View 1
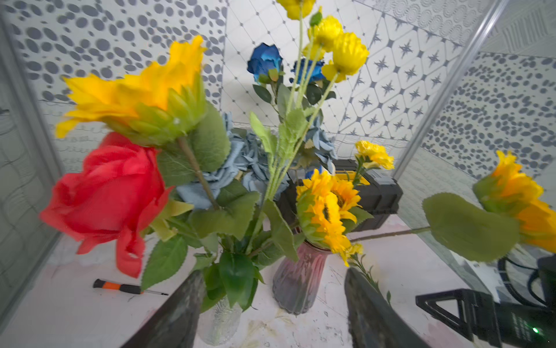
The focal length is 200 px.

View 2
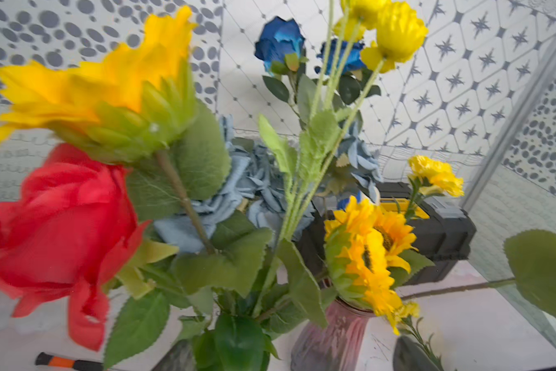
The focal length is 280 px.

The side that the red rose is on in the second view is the left.
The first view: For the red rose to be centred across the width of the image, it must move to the right.
